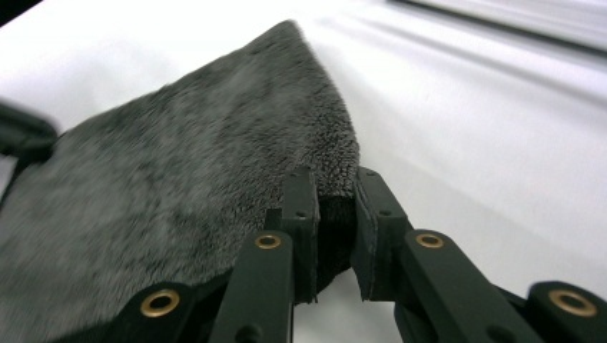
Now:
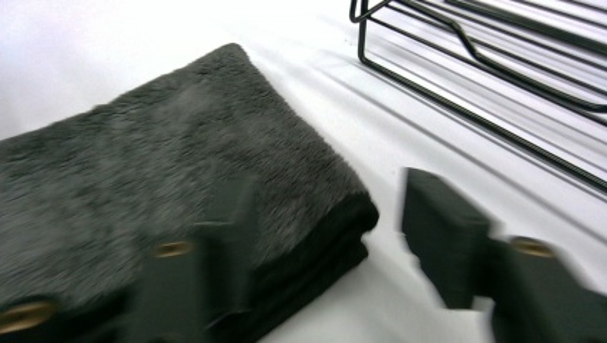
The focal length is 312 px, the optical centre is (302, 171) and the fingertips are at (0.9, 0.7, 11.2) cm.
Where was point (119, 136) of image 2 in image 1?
[178, 116]
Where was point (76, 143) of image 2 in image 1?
[145, 120]
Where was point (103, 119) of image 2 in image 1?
[168, 98]
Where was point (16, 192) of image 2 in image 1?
[101, 161]
